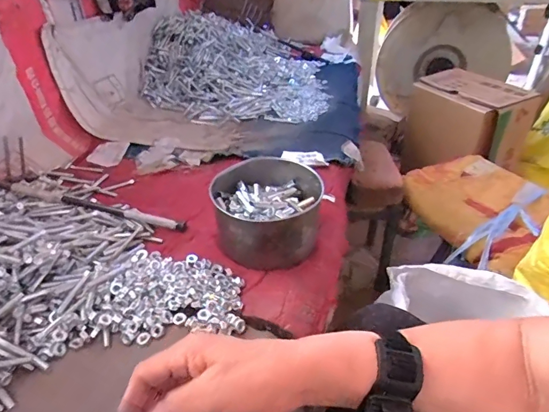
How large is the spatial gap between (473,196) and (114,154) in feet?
2.616

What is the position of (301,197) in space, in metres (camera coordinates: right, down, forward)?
(0.036, -0.011, 0.557)

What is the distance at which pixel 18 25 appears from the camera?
654 mm

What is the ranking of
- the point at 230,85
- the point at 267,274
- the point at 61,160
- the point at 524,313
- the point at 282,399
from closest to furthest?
the point at 282,399 → the point at 267,274 → the point at 524,313 → the point at 61,160 → the point at 230,85

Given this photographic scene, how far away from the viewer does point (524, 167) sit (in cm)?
133.7

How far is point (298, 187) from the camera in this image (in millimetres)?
568

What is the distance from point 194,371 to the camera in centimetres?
28.8

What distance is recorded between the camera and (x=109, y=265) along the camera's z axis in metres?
0.489

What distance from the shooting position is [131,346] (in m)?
0.405

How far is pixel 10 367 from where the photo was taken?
37.3cm

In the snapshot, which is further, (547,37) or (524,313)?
(547,37)

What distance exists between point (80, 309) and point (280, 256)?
0.729ft

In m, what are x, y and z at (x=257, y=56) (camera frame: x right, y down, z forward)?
(-0.046, -0.404, 1.113)

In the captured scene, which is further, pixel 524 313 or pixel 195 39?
pixel 195 39

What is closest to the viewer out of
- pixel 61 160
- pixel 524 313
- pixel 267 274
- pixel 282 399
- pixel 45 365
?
pixel 282 399

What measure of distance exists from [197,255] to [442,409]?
310 millimetres

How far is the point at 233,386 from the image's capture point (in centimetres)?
27.4

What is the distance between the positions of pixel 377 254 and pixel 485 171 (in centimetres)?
34.4

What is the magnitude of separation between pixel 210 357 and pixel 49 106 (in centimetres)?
64.7

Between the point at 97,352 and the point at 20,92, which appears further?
the point at 20,92

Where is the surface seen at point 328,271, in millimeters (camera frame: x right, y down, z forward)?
(65, 79, 497)

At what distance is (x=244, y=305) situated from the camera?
1.452 ft

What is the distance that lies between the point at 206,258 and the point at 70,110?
48.1cm
